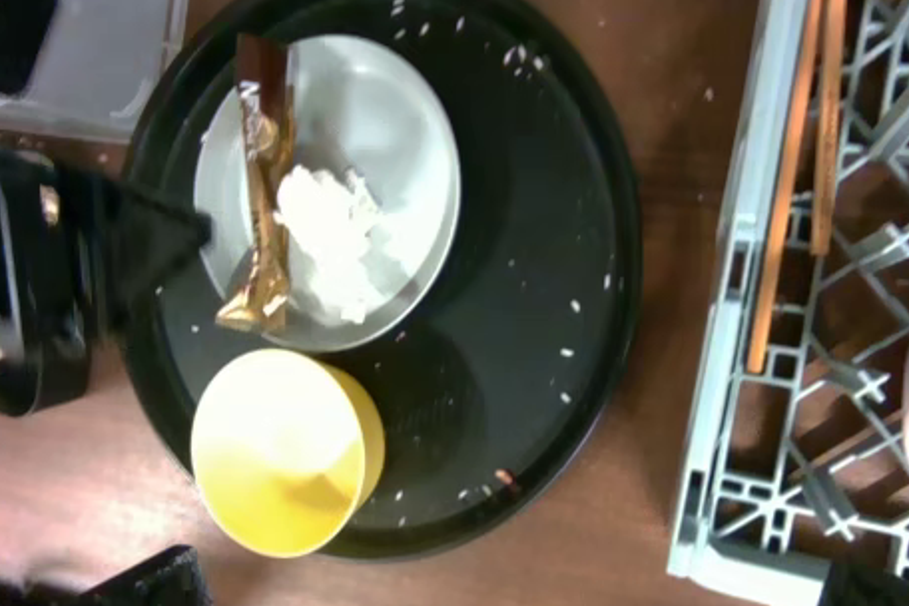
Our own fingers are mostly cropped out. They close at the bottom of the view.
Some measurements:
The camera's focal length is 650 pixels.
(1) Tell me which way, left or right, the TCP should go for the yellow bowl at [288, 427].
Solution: Left
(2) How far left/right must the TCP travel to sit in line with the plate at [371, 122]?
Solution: Left by 8.8 cm
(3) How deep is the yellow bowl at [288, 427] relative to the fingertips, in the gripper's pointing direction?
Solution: 28.7 cm
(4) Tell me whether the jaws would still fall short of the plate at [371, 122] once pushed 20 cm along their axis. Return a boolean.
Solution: True
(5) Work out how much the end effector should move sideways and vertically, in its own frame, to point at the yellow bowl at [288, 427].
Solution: Left by 14.6 cm / down by 15.0 cm
